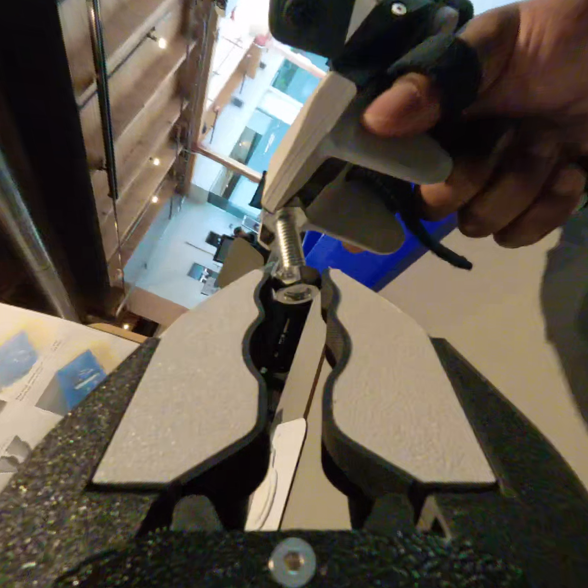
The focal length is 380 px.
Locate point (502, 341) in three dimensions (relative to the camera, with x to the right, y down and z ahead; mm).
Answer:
(139, 33, 250)

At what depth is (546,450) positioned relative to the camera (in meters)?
0.068

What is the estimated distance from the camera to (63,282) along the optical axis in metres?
4.802

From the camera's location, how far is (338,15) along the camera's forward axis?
21.6cm

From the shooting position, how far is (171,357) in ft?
0.290

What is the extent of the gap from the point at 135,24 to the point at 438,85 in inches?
223.09

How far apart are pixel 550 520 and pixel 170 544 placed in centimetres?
5.7

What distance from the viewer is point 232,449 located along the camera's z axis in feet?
0.221

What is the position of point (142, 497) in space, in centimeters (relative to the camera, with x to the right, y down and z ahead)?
(-2.5, 3.3, 6.0)

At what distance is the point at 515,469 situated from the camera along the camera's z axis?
0.213 feet

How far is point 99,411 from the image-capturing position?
75 mm

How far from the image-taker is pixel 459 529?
0.056 m

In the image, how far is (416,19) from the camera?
0.503ft

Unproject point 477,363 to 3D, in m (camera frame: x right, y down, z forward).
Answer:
(0.129, 0.050, 0.263)
